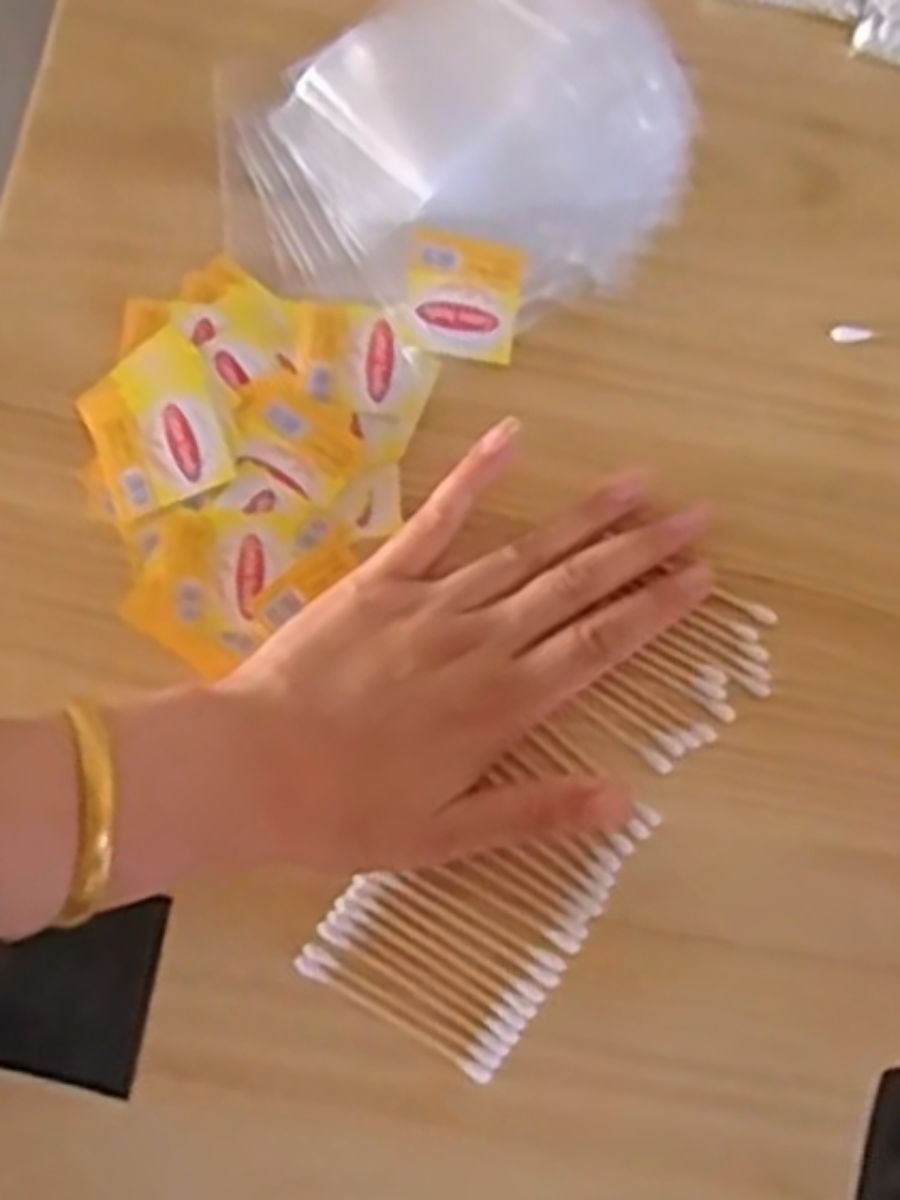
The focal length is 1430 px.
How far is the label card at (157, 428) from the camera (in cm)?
49.5
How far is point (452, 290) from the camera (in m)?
0.503
